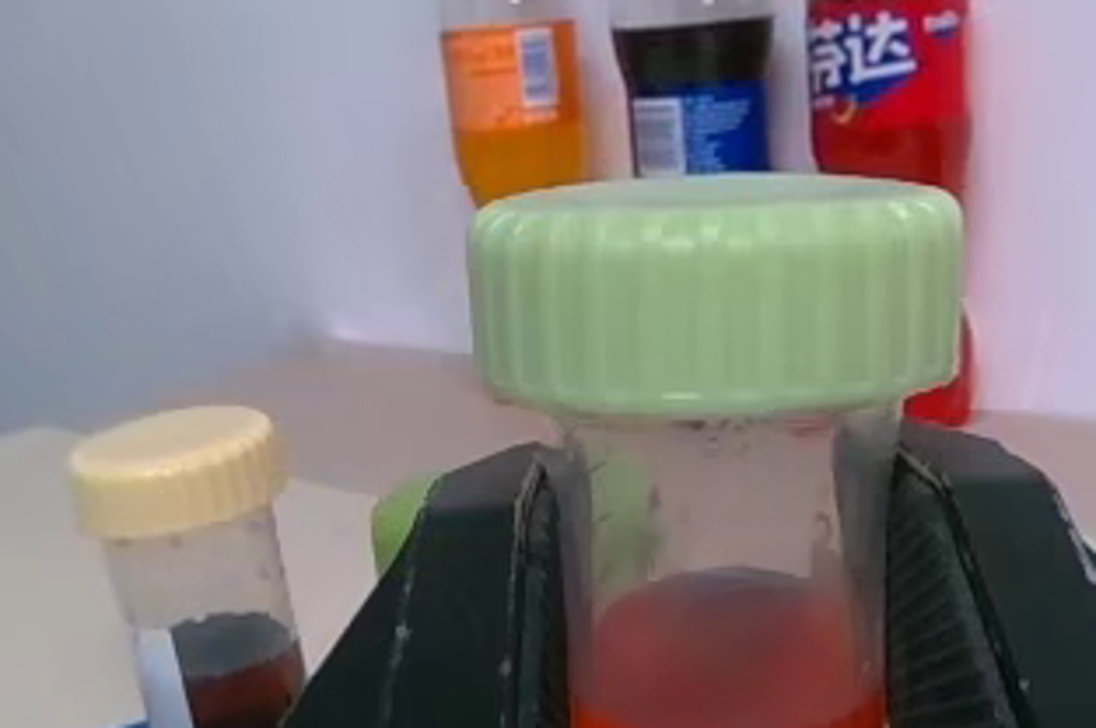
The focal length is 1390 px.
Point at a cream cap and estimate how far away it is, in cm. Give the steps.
Position in the image: (166, 474)
Edge pixels: (74, 492), (280, 451)
Apparent size = sqrt((280 - 74)**2 + (492 - 451)**2) = 210 px
Actual size ~ 3.3 cm
Depth = focal length * actual size / apparent size = 1390 * 3.3 / 210 = 21.8 cm
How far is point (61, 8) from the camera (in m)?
0.879
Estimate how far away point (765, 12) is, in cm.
57.9
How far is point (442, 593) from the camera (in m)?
0.085
